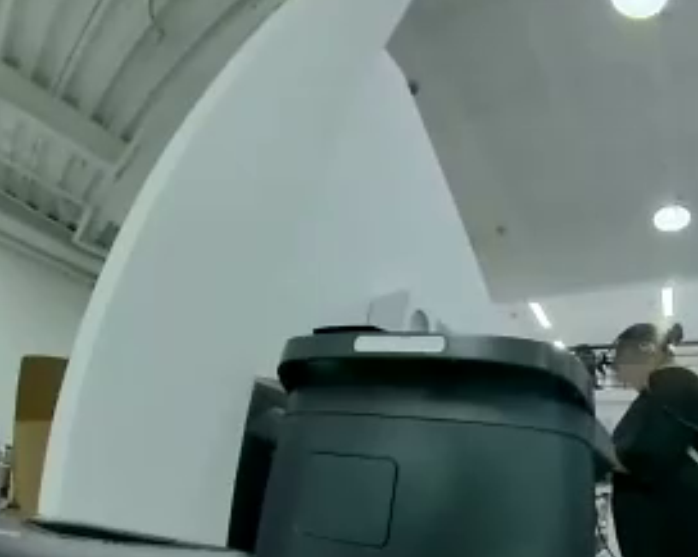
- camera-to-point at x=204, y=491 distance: 51.9 cm
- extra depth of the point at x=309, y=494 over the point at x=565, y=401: 7.8 cm
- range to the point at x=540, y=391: 44.9 cm
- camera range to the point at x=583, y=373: 44.7 cm
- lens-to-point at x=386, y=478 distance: 47.4 cm
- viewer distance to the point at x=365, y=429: 53.0 cm
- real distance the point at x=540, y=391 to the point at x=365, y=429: 25.3 cm
